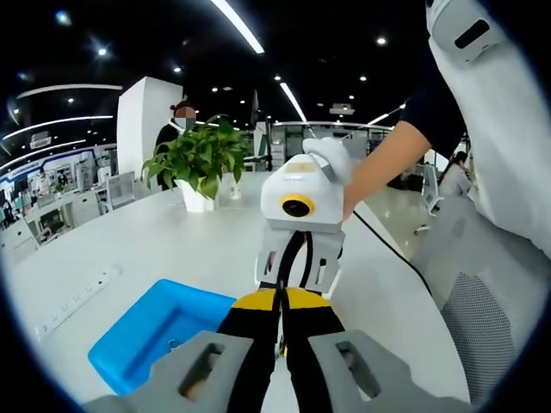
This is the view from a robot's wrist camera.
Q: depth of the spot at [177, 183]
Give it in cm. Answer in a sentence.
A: The spot at [177, 183] has a depth from the camera of 58.0 centimeters.
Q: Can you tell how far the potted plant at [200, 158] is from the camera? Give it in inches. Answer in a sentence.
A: The potted plant at [200, 158] is at a depth of 20.0 inches.
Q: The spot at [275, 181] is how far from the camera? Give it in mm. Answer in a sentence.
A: In this image, the depth of the spot at [275, 181] is roughly 143 millimeters.
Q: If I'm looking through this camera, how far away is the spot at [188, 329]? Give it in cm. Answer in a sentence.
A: The depth of the spot at [188, 329] is 17.0 centimeters.
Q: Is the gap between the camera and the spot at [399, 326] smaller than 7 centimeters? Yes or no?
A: No.
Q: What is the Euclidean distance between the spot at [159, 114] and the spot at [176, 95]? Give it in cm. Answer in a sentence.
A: The distance from the spot at [159, 114] to the spot at [176, 95] is 62.6 centimeters.
